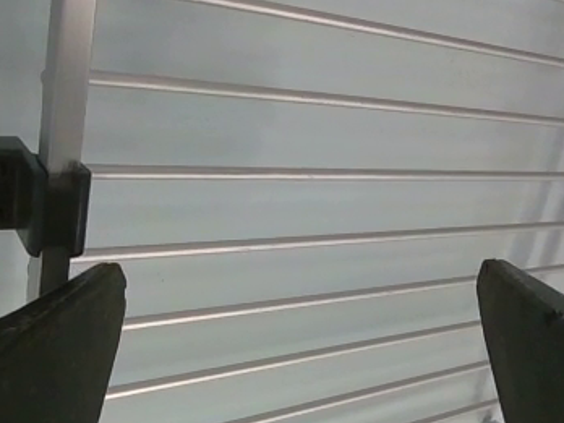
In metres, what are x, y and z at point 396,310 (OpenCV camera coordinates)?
(0.058, 0.050, 0.318)

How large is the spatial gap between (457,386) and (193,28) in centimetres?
26.9

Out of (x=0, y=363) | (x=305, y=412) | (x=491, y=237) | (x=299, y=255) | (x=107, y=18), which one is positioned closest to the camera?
(x=0, y=363)

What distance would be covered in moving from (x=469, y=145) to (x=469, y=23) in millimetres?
58

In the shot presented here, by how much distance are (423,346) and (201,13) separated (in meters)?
0.217

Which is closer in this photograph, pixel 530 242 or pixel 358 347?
pixel 358 347

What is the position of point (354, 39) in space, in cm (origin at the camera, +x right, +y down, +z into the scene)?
(2.8, -6.7, 24.4)

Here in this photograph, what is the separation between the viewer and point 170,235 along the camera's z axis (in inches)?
9.23

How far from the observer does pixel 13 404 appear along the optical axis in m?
0.096

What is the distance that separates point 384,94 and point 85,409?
182mm

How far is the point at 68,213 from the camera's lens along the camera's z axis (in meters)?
0.137

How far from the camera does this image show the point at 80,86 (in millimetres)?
130

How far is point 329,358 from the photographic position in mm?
306

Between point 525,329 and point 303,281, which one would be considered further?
point 303,281

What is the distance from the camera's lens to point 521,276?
0.127 metres

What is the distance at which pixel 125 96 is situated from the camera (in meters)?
0.206

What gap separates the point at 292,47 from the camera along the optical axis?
231mm

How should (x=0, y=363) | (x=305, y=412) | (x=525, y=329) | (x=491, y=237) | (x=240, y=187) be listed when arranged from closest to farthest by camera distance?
(x=0, y=363) → (x=525, y=329) → (x=240, y=187) → (x=305, y=412) → (x=491, y=237)

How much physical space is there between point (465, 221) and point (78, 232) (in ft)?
0.748

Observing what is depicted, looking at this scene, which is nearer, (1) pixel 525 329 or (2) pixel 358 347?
(1) pixel 525 329

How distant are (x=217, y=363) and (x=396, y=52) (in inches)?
5.89

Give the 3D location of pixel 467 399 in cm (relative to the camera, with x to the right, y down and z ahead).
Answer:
(11.4, 11.5, 38.4)

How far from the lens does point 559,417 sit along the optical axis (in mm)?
101
